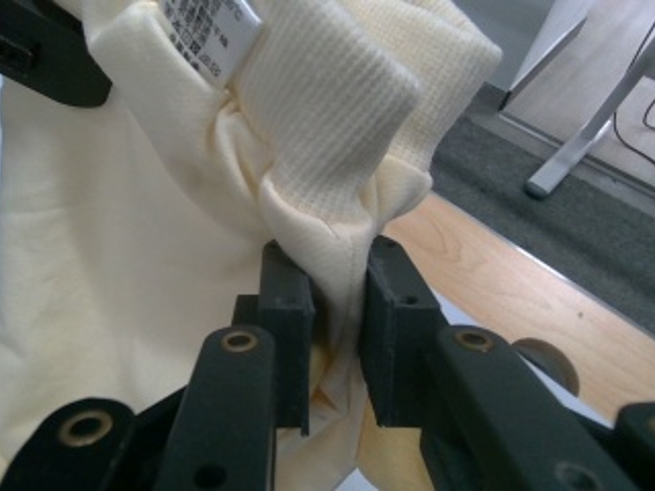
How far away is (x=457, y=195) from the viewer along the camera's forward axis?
4.149 feet

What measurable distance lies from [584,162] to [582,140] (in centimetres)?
6.9

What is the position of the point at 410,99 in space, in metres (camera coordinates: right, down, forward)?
(0.014, -0.026, 0.079)

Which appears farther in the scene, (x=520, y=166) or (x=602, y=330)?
(x=520, y=166)

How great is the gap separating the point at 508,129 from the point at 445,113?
1.511 meters

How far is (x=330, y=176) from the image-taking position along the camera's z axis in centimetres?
8.6

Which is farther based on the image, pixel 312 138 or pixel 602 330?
pixel 602 330

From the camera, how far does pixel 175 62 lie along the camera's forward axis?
8.4cm

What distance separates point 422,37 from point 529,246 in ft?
3.978

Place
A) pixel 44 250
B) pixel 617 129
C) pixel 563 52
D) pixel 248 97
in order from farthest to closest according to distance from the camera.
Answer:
pixel 563 52
pixel 617 129
pixel 44 250
pixel 248 97

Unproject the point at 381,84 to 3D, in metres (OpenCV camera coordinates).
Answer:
(0.009, -0.028, 0.077)

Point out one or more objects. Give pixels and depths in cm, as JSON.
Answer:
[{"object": "small white label", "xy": [205, 33], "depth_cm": 8.2}, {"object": "ribbed cloth", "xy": [316, 113], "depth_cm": 8.1}]

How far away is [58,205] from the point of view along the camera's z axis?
15.5cm

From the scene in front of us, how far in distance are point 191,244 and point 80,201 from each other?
62mm

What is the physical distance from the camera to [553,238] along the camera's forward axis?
122.4cm

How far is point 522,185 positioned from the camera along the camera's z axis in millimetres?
1322

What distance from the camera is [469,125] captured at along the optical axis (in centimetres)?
144.5

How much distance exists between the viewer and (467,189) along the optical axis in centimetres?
128.3
